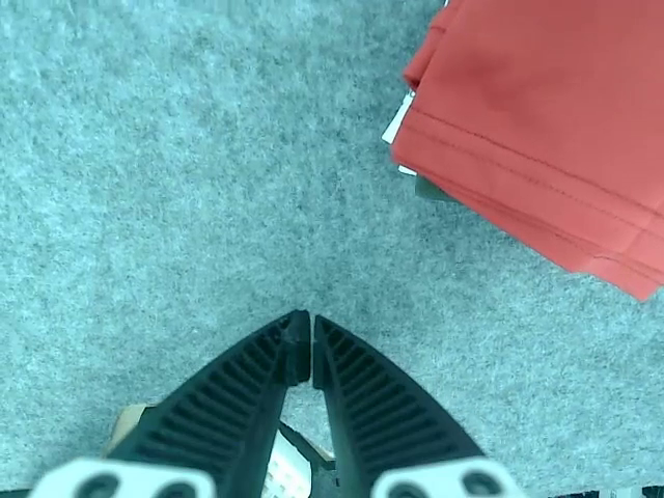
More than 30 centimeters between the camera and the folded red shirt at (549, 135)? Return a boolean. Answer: False
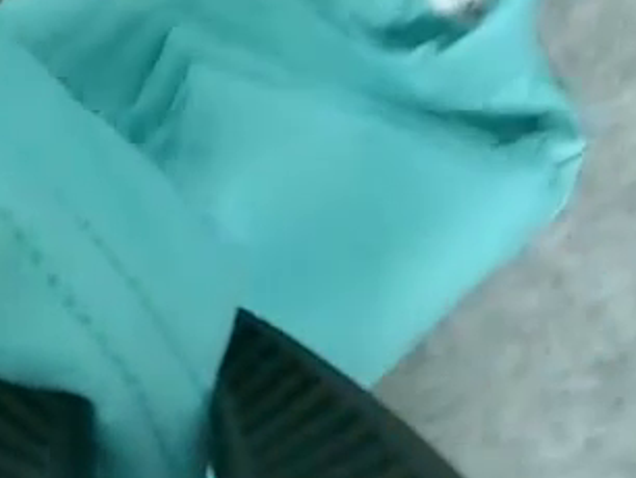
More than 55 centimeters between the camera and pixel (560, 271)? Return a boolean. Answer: False
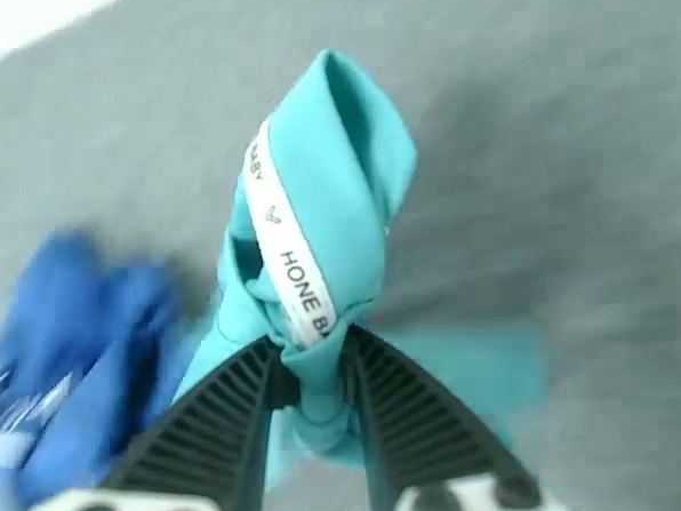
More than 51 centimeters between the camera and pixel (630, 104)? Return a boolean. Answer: False
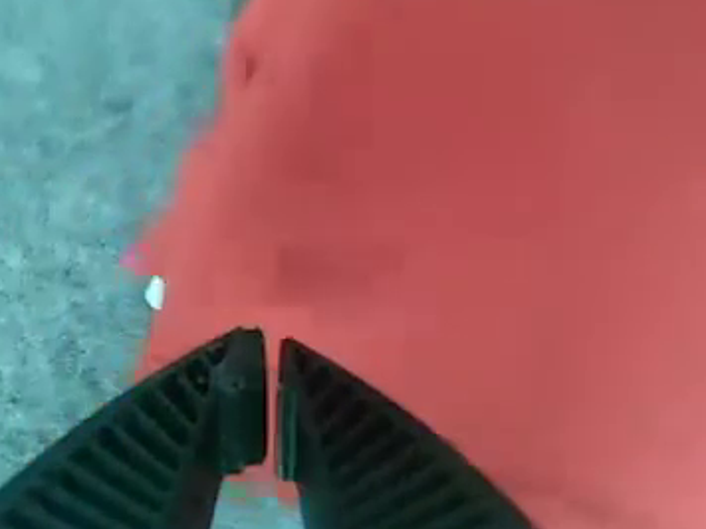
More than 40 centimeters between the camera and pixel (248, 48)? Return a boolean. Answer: False
